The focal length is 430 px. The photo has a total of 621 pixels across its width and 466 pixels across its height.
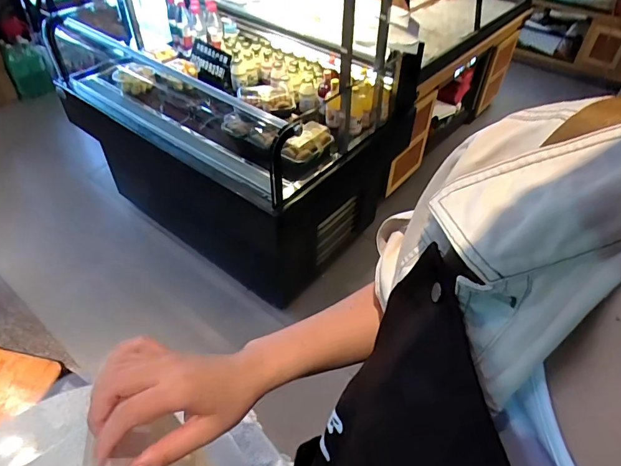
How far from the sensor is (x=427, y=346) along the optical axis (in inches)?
9.88

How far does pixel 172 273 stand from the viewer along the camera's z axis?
178.9cm

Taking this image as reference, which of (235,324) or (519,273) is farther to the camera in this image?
(235,324)

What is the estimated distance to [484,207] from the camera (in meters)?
0.222

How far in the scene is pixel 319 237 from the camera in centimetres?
161.7

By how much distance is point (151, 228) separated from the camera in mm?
2022

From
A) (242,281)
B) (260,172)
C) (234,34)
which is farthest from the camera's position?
(234,34)

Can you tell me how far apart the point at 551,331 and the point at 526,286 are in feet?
0.072

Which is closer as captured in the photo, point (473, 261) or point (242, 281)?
point (473, 261)

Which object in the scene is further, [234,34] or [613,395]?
[234,34]

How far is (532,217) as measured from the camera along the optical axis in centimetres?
19.5

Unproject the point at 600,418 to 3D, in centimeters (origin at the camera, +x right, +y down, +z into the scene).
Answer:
(11.7, 7.5, 17.2)

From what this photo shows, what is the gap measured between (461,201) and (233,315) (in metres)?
1.539

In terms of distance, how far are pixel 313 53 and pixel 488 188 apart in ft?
5.329

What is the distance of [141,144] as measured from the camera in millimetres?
1561

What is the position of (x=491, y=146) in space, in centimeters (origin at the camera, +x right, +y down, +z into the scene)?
(11.1, -5.4, 26.1)

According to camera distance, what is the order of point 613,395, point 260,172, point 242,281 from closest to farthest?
point 613,395
point 260,172
point 242,281

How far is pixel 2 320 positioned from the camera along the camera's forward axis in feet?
5.512

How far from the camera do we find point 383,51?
4.564 feet

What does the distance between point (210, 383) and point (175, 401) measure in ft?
0.103

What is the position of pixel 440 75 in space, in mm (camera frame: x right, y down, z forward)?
(622, -755, 2033)

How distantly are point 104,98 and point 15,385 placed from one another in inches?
41.82

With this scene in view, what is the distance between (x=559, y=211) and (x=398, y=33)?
1.360 meters
